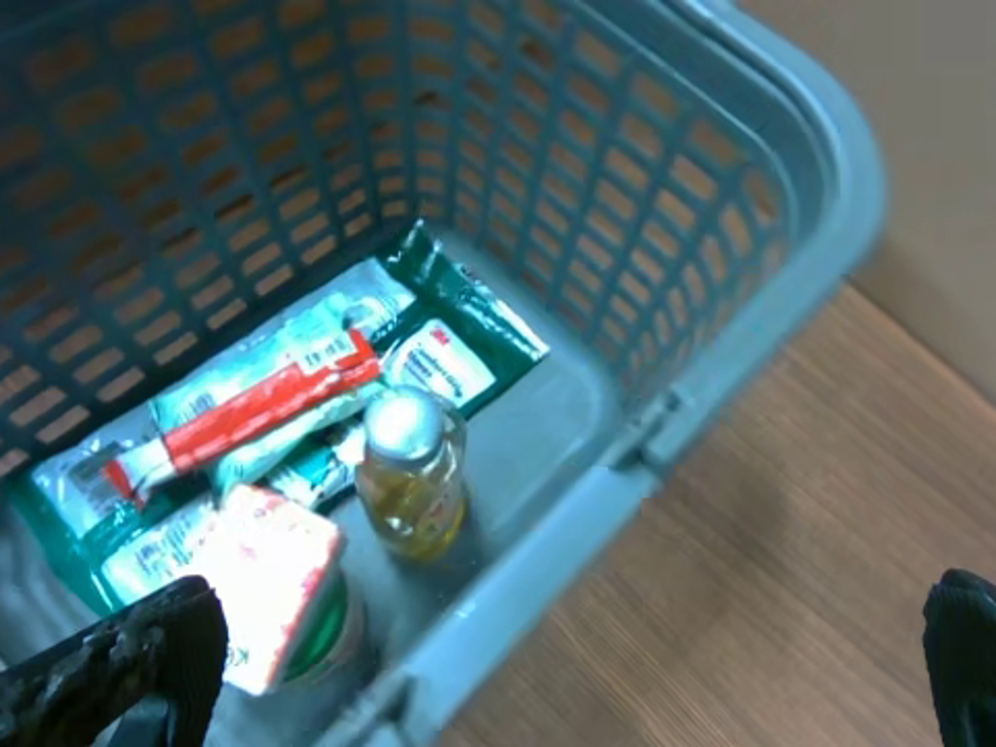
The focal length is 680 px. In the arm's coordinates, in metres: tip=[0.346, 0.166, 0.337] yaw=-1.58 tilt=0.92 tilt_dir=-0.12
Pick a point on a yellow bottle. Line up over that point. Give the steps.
Yellow bottle: pixel (411, 469)
Spot straight below the gripper: (524, 654)
Error right in the picture ~ -0.042 m
Error up in the picture ~ 0.075 m
Picture right, in the arm's axes = (cos(yaw), sin(yaw)) = (cos(-1.58), sin(-1.58)) = (-0.009, -1.000)
Picture up, in the arm's axes = (-sin(yaw), cos(yaw)) = (1.000, -0.009)
Move = error right * picture right + error up * picture up = -0.042 * (-0.009, -1.000) + 0.075 * (1.000, -0.009) = (0.075, 0.041) m
Target = tip + move = (0.346, 0.166) + (0.075, 0.041) = (0.421, 0.207) m
Distance to move = sqrt(0.075**2 + 0.041**2) = 0.085 m
Lined up to begin with (within 0.02 m)? 0.085 >= 0.02, so no
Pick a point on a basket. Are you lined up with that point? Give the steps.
Basket: pixel (175, 154)
Spot straight below the gripper: (524, 654)
Error right in the picture ~ -0.171 m
Error up in the picture ~ 0.226 m
Picture right, in the arm's axes = (cos(yaw), sin(yaw)) = (cos(-1.58), sin(-1.58)) = (-0.009, -1.000)
Picture up, in the arm's axes = (-sin(yaw), cos(yaw)) = (1.000, -0.009)
Move = error right * picture right + error up * picture up = -0.171 * (-0.009, -1.000) + 0.226 * (1.000, -0.009) = (0.228, 0.169) m
Target = tip + move = (0.346, 0.166) + (0.228, 0.169) = (0.574, 0.335) m
Distance to move = sqrt(0.228**2 + 0.169**2) = 0.284 m
Lined up (within 0.02 m)? 0.284 >= 0.02, so no
